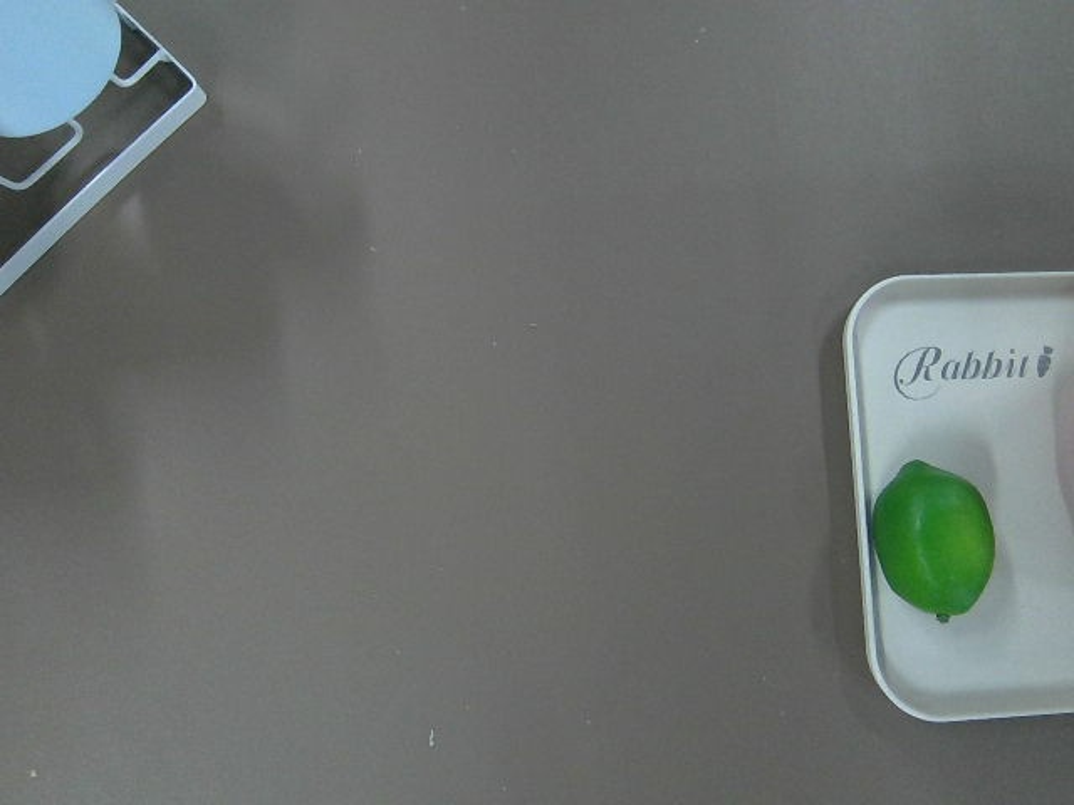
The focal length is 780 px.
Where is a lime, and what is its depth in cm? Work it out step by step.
Pixel: (933, 539)
Edges: (901, 598), (965, 480)
Apparent size = √((965 − 901)² + (598 − 480)²) = 134 px
Actual size ≈ 6.2 cm
Depth = focal length × actual size ÷ apparent size = 780 × 6.2 ÷ 134 = 36.1 cm
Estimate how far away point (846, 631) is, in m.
0.390
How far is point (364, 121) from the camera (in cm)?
40.1
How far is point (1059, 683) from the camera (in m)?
0.396
